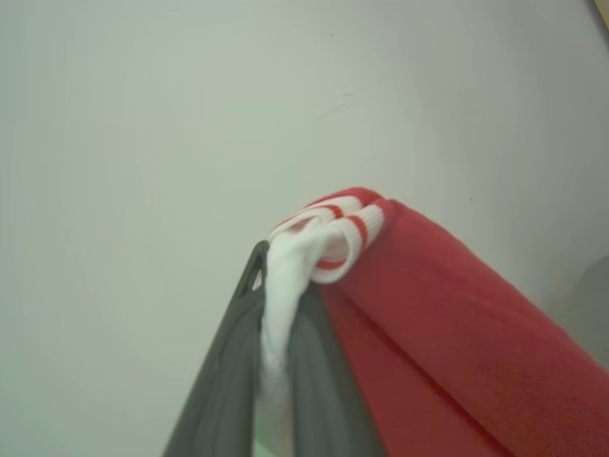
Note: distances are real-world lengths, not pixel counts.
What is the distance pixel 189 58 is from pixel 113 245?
0.327m

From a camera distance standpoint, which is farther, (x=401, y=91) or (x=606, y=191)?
(x=606, y=191)

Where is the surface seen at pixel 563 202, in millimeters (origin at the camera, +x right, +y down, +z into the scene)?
(614, -60, 778)

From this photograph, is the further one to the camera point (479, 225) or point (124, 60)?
point (479, 225)

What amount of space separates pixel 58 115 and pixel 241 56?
302mm

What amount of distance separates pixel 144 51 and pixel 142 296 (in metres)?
0.386

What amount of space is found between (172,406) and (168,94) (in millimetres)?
467

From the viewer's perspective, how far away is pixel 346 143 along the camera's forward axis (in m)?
0.585

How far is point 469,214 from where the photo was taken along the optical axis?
0.673m

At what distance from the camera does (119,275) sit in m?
0.411

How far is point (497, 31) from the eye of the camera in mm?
733

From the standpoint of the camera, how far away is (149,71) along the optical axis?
47.1cm

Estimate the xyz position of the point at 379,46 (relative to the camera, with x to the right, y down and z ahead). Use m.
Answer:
(0.147, -0.360, 0.632)

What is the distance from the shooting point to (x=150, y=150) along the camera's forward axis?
0.457 m

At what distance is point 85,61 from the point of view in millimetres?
435

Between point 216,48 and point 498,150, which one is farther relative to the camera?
point 498,150

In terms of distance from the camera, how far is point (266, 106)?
1.742 ft

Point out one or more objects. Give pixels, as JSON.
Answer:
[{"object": "red cloth", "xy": [467, 343]}]
